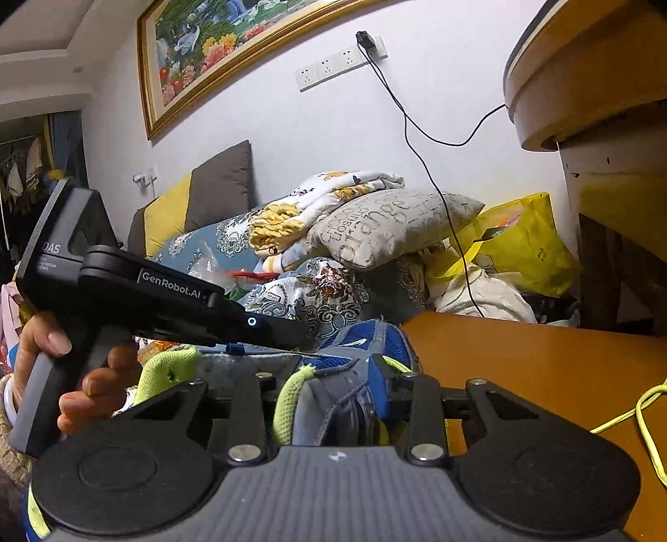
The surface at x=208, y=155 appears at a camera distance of 125.0 centimetres.
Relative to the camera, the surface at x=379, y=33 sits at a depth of 77.9 centimetres.
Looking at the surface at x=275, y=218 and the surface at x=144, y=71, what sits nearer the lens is the surface at x=275, y=218.
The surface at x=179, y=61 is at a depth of 112.7 centimetres.
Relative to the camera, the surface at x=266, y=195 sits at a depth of 118.7 centimetres.
